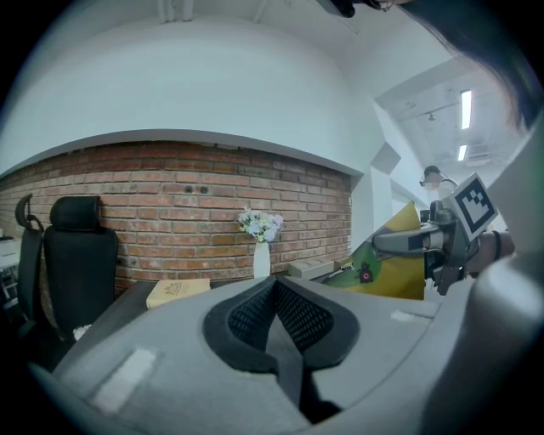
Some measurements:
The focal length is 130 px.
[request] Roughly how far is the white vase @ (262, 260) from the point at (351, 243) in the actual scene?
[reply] approximately 0.835 metres
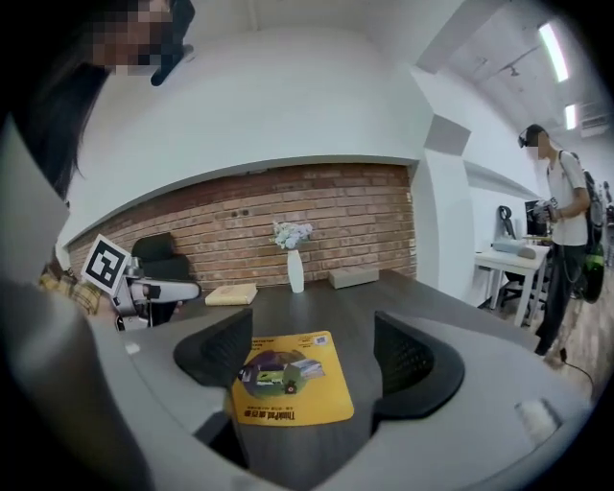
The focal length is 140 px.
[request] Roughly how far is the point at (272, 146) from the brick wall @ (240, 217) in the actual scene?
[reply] approximately 0.429 metres
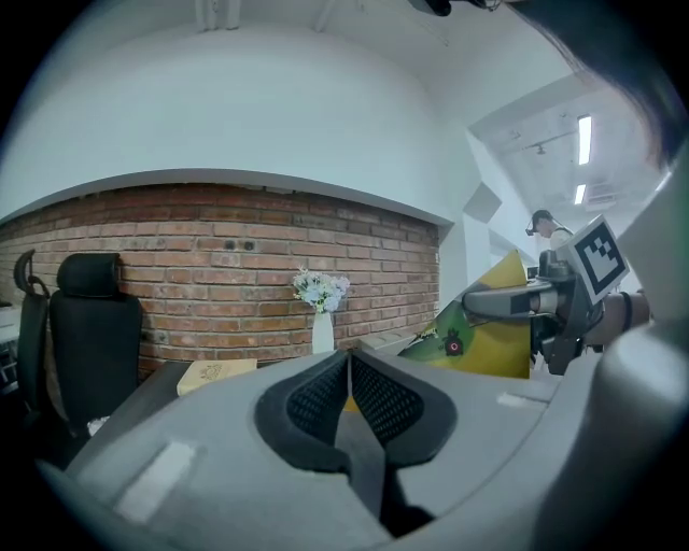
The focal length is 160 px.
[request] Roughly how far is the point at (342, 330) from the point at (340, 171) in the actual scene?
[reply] approximately 0.655 metres
